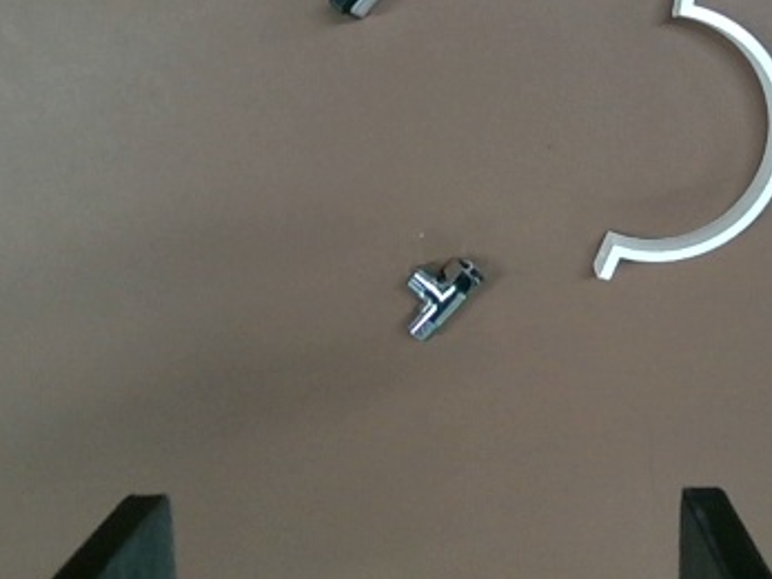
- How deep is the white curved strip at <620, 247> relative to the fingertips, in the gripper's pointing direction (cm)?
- Roughly 37.7cm ahead of the tips.
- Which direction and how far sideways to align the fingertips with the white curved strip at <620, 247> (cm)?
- It's 9.4cm to the right.
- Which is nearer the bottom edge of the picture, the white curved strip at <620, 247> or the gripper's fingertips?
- The gripper's fingertips are closer to the bottom edge than the white curved strip at <620, 247>.
